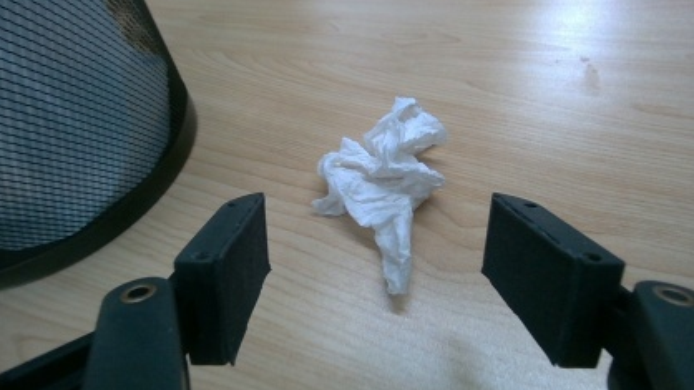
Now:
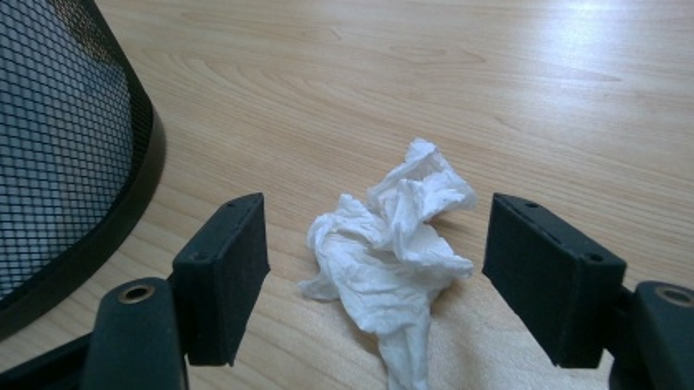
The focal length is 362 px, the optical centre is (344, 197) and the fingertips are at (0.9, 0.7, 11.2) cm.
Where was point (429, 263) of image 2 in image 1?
[408, 169]
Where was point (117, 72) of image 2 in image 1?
[160, 60]
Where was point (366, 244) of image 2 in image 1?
[363, 172]
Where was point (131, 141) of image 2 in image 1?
[172, 113]
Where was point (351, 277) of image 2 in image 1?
[352, 191]
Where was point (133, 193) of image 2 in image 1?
[172, 154]
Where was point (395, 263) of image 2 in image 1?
[385, 184]
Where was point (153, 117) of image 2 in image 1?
[187, 97]
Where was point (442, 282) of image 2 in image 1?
[422, 193]
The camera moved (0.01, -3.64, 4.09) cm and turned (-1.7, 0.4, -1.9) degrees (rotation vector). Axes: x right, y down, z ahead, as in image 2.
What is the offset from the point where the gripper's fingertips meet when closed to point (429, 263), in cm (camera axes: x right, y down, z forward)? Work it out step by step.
Same point in image 1: (408, 169)
Lens distortion: small
Without the rotation = (408, 169) rotated by (1.7, -0.4, 1.9) degrees = (407, 160)
Parallax in y = 160 − 263 = -103 px
Pixels from centre = 160 − 197 = -37 px
Depth = (focal length × move down − pixels from centre × move ahead) / parallax = (362 × (-3.64) − (-37) × 4.09) / (-103) = (-1317.68 − (-151.33)) / (-103) = -1166.35 / (-103) = 11.3 cm
Right of the camera = (x − centre x) × depth / focal length = (429 − 344) × 11.3 / 362 = 2.7 cm
Down from the camera = (y − centre y) × depth / focal length = (263 − 197) × 11.3 / 362 = 2.1 cm
Offset = (right, down, depth) − fingertips = (2.7, 2.1, 11.3) − (0.9, 0.7, 11.2) = (1.8, 1.4, 0.1) cm
Is that point where the fingertips would close? maybe
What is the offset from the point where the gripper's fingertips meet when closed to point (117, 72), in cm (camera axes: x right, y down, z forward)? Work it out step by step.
Same point in image 1: (160, 60)
Lens distortion: small
Without the rotation = (160, 60) rotated by (1.7, -0.4, 1.9) degrees = (159, 41)
Parallax in x = 159 − 117 = 42 px
Pixels from centre = 159 − 344 = -185 px
Depth = (focal length × move right − pixels from centre × move ahead) / parallax = (362 × 0.01 − (-185) × 4.09) / 42 = (3.62 − (-756.65)) / 42 = 760.27 / 42 = 18.1 cm
Right of the camera ≈ -11.5 cm
Down from the camera ≈ -6.3 cm
Offset = (right, down, depth) − fingertips = (-11.5, -6.3, 18.1) − (0.9, 0.7, 11.2) = (-12.4, -7.0, 6.9) cm
Is that point where the fingertips would close? no
